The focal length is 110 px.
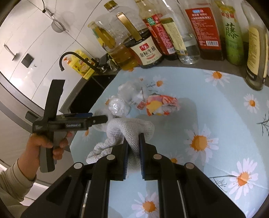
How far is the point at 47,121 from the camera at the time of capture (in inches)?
5.71

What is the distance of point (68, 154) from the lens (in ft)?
2.734

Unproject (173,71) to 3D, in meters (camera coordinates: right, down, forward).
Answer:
(0.104, -0.099, 0.257)

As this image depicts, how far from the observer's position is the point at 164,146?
0.566ft

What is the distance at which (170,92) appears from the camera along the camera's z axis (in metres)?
0.227

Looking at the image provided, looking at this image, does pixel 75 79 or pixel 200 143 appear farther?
pixel 75 79

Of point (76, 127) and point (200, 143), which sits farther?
point (76, 127)

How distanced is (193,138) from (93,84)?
2.549 ft

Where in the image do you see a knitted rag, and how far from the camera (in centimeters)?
(132,129), 10.6 centimeters

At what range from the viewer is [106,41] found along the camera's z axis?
30.3 centimetres

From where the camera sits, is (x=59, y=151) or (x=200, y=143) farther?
(x=59, y=151)

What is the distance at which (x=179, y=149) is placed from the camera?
0.152 m

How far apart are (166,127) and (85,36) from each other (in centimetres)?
72.4

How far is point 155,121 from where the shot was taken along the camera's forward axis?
0.695 ft

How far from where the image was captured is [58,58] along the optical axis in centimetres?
58.8

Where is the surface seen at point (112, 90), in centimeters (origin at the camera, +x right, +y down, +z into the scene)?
(-8.5, -7.2, 39.2)

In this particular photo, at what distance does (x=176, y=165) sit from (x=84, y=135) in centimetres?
35.1

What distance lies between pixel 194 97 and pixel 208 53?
0.134 m
